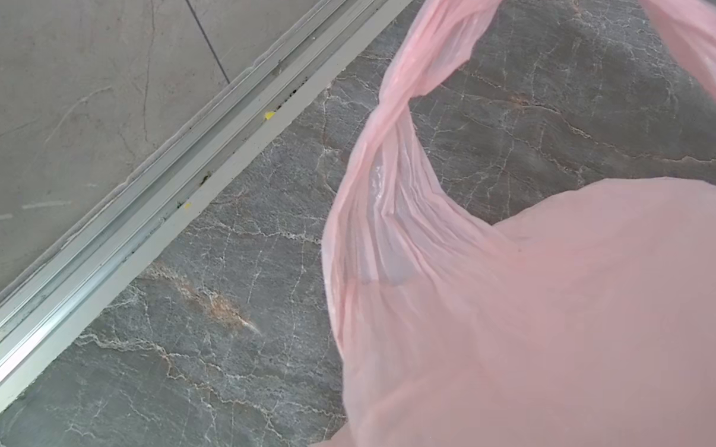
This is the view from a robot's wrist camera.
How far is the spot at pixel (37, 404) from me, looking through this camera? 209 millimetres
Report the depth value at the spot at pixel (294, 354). 207 millimetres
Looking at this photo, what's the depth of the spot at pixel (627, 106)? 241 millimetres
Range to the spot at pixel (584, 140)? 235 millimetres
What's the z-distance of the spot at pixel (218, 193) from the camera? 240 millimetres
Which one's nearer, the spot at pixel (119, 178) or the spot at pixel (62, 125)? the spot at pixel (62, 125)
